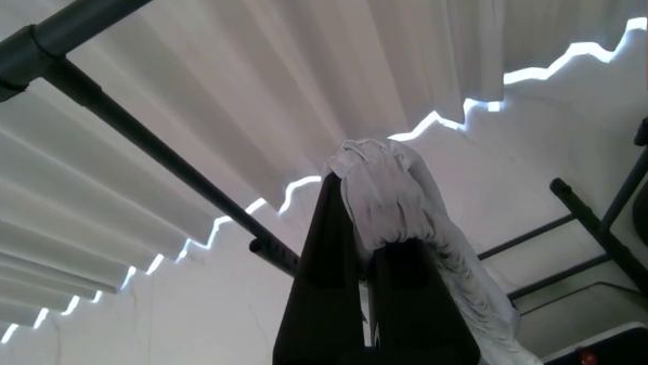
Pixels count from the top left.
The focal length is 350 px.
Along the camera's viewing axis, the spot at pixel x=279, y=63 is 1034 mm out.
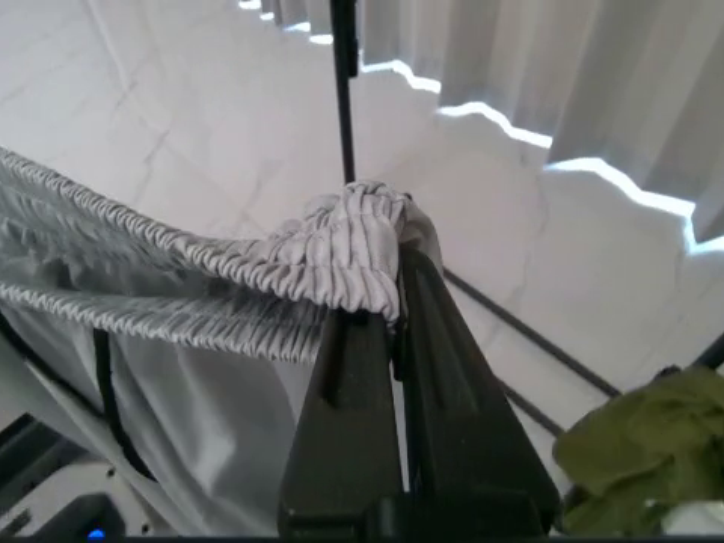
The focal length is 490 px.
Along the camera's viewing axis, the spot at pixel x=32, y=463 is 414 mm out.
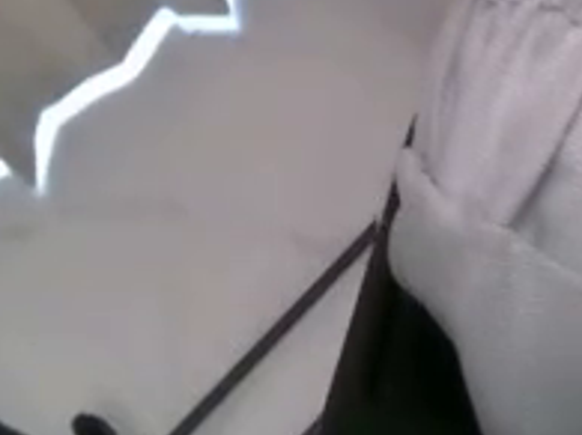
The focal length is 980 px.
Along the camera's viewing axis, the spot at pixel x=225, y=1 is 1641 mm out.
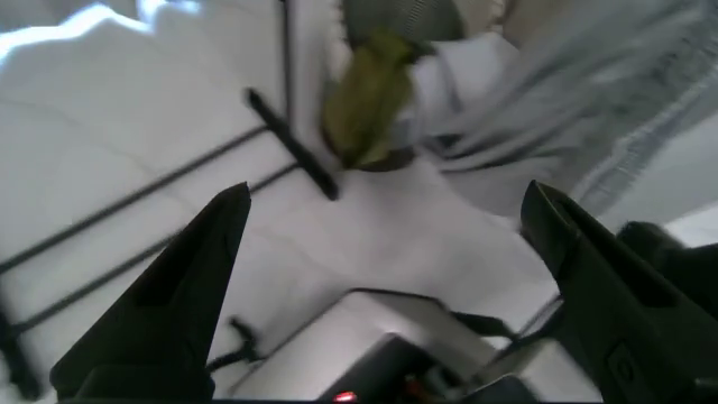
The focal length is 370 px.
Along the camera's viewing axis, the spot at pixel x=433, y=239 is 934 mm out.
